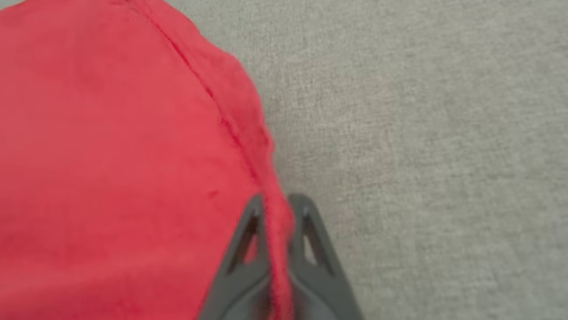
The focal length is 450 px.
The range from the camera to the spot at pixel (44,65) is 21 cm.
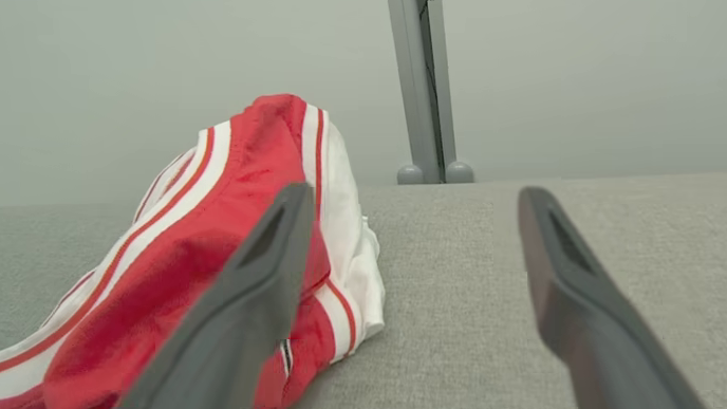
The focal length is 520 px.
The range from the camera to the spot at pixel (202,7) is 68 cm.
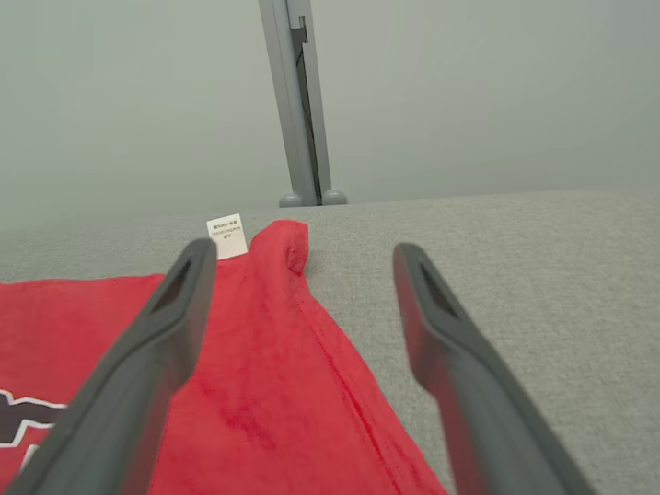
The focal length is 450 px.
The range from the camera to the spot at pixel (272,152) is 68 cm.
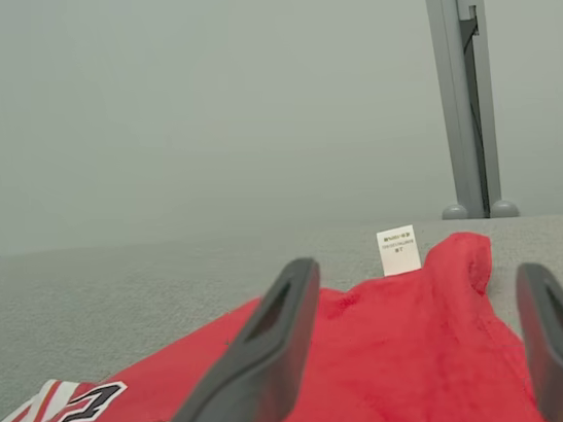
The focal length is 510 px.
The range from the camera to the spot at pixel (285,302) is 9 cm.
